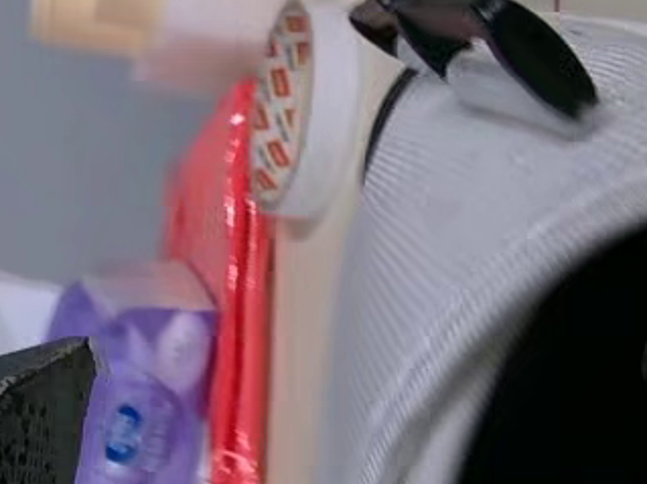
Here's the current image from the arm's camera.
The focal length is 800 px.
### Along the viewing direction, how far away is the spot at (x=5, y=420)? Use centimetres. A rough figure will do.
7 cm

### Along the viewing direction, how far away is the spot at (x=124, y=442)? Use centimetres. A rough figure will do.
37 cm

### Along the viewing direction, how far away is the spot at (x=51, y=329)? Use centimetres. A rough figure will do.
39 cm

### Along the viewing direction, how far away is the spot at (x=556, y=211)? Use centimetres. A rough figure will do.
8 cm

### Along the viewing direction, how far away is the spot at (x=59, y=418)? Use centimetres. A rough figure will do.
9 cm

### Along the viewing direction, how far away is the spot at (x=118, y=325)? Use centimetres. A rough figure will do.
37 cm

